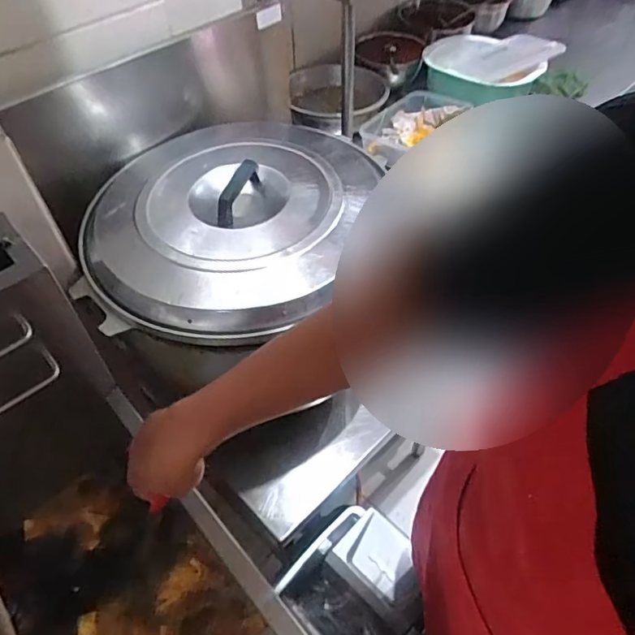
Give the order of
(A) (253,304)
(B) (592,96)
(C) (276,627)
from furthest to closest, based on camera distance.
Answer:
(B) (592,96)
(A) (253,304)
(C) (276,627)

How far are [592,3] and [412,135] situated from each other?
112.8 centimetres

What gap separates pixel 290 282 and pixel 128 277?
222 mm

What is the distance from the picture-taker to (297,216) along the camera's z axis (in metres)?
0.807

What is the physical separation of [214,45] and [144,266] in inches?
22.28

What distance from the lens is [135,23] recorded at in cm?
92.2

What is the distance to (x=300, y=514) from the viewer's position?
98.6cm

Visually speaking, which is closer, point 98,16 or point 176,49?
point 98,16

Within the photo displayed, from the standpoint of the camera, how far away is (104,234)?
845 millimetres

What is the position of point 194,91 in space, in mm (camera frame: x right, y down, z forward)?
(-275, -505, 1164)

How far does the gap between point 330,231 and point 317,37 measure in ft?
2.076

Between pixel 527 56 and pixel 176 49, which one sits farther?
pixel 527 56

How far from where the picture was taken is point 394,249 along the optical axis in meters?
0.430

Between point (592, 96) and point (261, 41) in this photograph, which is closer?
point (261, 41)

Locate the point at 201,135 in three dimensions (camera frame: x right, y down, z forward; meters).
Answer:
(-0.211, -0.332, 0.949)

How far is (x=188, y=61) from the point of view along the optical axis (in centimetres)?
105.0

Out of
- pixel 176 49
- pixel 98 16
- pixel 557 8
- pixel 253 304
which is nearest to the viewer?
pixel 253 304

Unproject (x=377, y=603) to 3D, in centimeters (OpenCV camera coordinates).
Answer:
(11.5, 54.9, 100.1)

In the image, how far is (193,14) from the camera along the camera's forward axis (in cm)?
112.4

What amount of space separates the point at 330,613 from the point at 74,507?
1.692 feet

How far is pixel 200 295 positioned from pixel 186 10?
0.748 metres

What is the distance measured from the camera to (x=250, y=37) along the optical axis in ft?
3.847

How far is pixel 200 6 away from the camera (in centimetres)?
110.5
